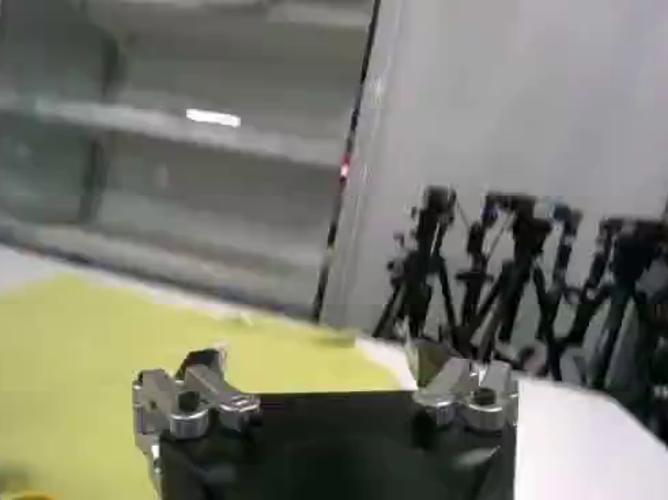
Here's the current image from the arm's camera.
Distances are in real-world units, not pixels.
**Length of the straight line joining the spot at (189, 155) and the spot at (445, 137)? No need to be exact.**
0.8 metres

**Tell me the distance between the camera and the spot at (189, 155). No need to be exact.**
1.4 metres

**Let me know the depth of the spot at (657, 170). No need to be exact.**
1.2 metres

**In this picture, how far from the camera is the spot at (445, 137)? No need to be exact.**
1.3 metres

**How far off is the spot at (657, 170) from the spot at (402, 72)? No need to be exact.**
0.7 metres

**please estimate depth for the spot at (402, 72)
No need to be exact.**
1.3 metres

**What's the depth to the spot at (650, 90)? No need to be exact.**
1.2 metres

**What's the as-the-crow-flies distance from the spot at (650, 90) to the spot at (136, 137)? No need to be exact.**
1.5 metres

